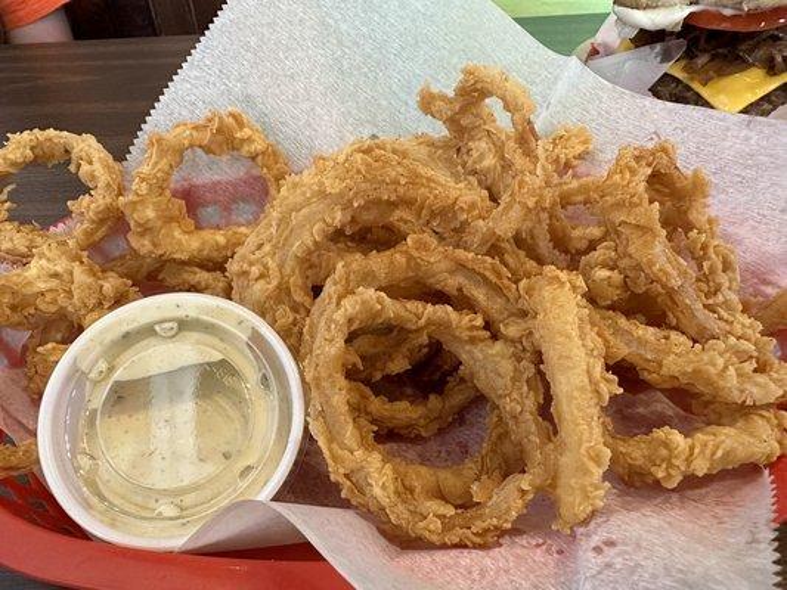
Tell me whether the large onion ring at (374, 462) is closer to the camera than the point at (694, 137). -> Yes.
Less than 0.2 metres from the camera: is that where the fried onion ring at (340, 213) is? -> No.
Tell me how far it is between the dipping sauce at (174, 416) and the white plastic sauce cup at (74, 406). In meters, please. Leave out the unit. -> 0.027
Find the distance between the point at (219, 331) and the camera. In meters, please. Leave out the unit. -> 0.357
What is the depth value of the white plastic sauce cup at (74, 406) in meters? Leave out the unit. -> 0.347
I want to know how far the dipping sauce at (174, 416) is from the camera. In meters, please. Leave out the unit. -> 0.347
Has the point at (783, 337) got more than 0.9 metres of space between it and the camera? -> No.
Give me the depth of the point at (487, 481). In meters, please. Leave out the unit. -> 0.335
